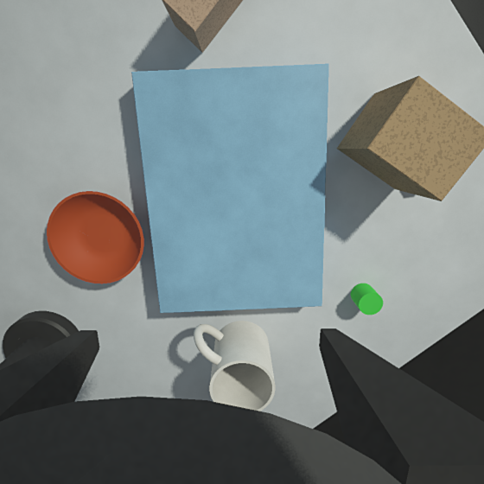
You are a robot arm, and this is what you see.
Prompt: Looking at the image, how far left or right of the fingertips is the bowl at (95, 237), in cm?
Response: left 15.5 cm

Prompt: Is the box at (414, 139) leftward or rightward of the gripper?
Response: right

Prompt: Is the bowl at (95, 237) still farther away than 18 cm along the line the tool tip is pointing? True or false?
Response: true

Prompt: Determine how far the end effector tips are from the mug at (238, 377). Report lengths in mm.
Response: 334 mm

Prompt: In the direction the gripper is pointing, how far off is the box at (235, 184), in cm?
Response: 24.4 cm

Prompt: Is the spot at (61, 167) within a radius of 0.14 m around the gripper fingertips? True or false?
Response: false

